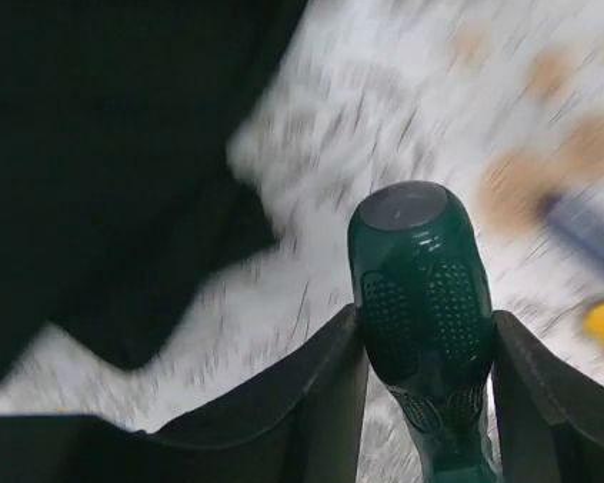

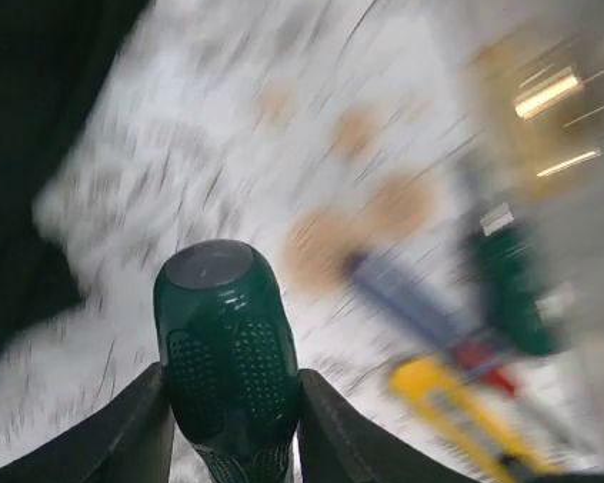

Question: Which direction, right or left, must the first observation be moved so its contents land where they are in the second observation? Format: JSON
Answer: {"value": "left"}

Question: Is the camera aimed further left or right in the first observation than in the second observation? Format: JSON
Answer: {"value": "left"}

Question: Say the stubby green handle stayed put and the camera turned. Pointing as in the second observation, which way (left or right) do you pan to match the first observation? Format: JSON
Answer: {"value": "left"}

